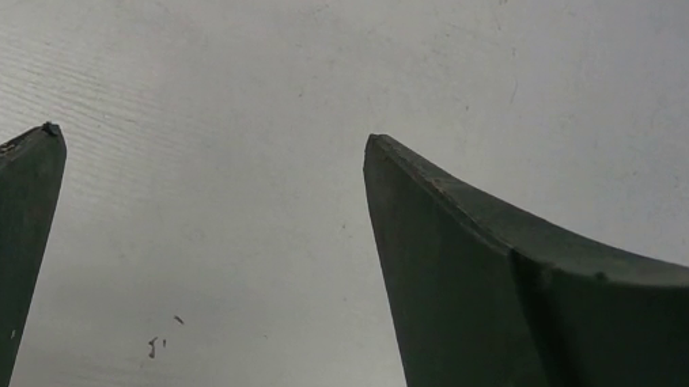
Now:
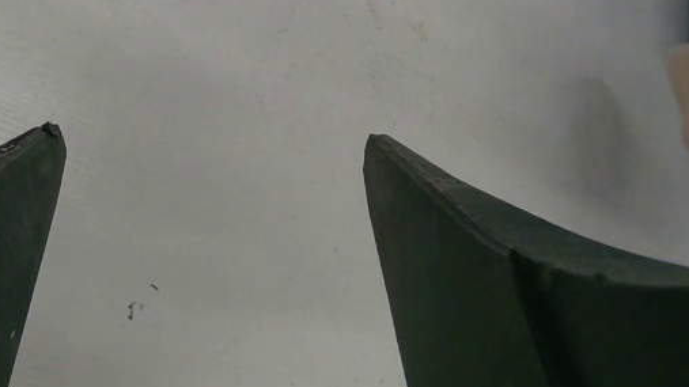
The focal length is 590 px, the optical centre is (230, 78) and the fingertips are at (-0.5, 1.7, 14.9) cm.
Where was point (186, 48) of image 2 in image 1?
[206, 38]
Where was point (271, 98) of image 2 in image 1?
[312, 88]
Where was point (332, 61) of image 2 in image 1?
[386, 38]
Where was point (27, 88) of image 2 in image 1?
[20, 102]
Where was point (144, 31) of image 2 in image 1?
[155, 23]
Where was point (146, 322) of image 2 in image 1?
[171, 358]
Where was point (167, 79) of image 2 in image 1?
[185, 77]
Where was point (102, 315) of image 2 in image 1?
[122, 352]
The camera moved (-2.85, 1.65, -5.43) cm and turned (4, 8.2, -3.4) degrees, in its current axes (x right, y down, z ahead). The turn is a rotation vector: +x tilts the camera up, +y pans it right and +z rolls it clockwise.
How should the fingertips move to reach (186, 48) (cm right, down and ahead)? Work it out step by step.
Match in image 1: (206, 38)
Lens distortion: small
Without the rotation = (206, 38) rotated by (-4, -8.2, 3.4) degrees = (122, 75)
Disparity in x = 122 - 186 = -64 px
Pixels from centre = 122 - 230 = -108 px
Depth = (focal length * move right - pixels from centre * move ahead) / disparity = (590 * (-2.85) - (-108) * (-5.43)) / (-64) = (-1681.5 - 586.44) / (-64) = -2267.94 / (-64) = 35.4 cm
Right of the camera = (x - centre x) * depth / focal length = (186 - 230) * 35.4 / 590 = -2.6 cm
Down from the camera = (y - centre y) * depth / focal length = (48 - 78) * 35.4 / 590 = -1.8 cm
Offset = (right, down, depth) - fingertips = (-2.6, -1.8, 35.4) - (-0.5, 1.7, 14.9) = (-2.1, -3.5, 20.5) cm
Between the fingers? no
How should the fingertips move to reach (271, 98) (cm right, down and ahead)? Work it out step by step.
Match in image 1: (312, 88)
Lens distortion: small
Without the rotation = (312, 88) rotated by (-4, -8.2, 3.4) degrees = (225, 131)
Disparity in x = 225 - 271 = -46 px
Pixels from centre = 225 - 230 = -5 px
Depth = (focal length * move right - pixels from centre * move ahead) / disparity = (590 * (-2.85) - (-5) * (-5.43)) / (-46) = (-1681.5 - 27.15) / (-46) = -1708.65 / (-46) = 37.1 cm
Right of the camera = (x - centre x) * depth / focal length = (271 - 230) * 37.1 / 590 = 2.6 cm
Down from the camera = (y - centre y) * depth / focal length = (98 - 78) * 37.1 / 590 = 1.3 cm
Offset = (right, down, depth) - fingertips = (2.6, 1.3, 37.1) - (-0.5, 1.7, 14.9) = (3.1, -0.4, 22.2) cm
Between the fingers? no
